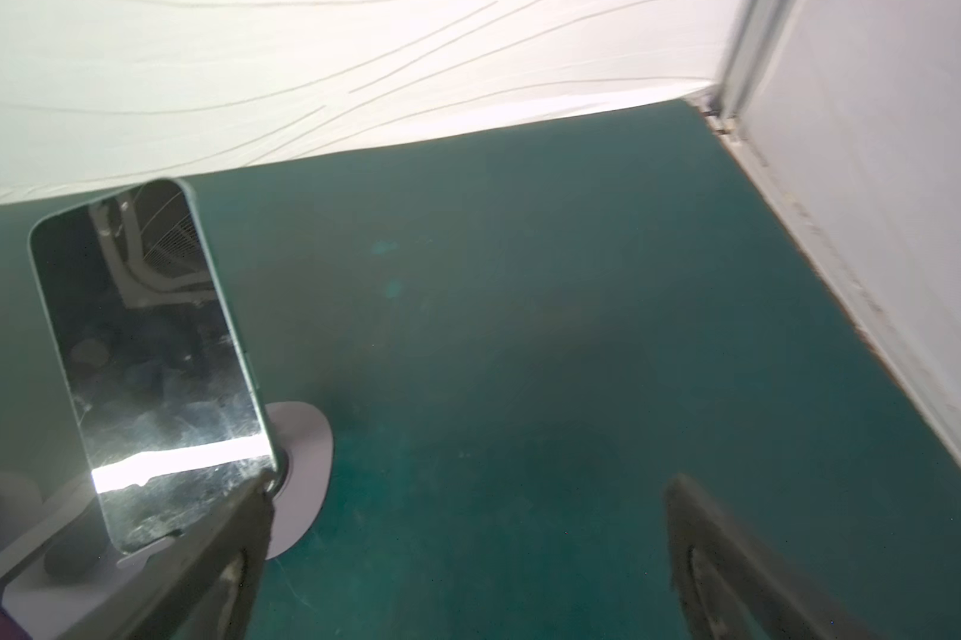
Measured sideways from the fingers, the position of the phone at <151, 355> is 138 millimetres to the left.
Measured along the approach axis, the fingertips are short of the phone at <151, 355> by 82 millimetres.
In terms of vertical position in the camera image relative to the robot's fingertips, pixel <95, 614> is further down.
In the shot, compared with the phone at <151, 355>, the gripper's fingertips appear lower.
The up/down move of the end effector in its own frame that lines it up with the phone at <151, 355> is 24 millimetres down.
